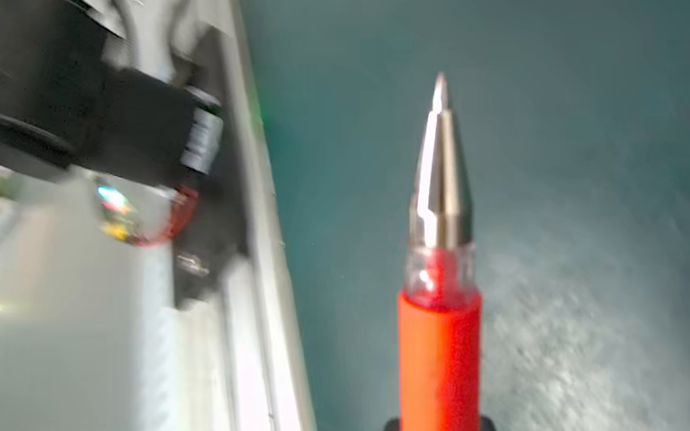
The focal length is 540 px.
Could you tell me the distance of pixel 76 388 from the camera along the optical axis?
16.90 inches

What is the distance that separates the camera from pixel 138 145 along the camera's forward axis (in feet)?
1.08

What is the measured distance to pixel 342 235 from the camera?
25.7 centimetres

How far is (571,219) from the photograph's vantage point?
172mm

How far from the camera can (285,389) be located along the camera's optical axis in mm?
258

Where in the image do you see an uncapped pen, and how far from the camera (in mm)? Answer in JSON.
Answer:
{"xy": [438, 344], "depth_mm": 66}

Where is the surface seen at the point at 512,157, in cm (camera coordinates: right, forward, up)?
(6.4, 19.4, 2.1)

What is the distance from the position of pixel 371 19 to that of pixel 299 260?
0.12 m

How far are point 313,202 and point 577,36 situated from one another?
0.489 feet

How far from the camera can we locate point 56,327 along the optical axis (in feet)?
1.61

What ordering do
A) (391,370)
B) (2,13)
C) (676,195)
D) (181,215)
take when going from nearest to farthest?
(676,195) < (391,370) < (2,13) < (181,215)

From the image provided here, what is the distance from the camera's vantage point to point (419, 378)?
6.8 cm

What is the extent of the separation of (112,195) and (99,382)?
0.380 feet

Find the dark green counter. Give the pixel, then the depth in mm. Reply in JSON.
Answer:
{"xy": [601, 384], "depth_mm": 154}

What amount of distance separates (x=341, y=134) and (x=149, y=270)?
0.19 m

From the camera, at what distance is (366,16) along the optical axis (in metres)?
0.29

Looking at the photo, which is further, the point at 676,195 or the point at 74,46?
the point at 74,46

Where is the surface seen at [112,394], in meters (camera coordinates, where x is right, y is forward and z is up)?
(-0.142, 0.384, -0.102)

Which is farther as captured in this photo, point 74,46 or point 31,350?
point 31,350
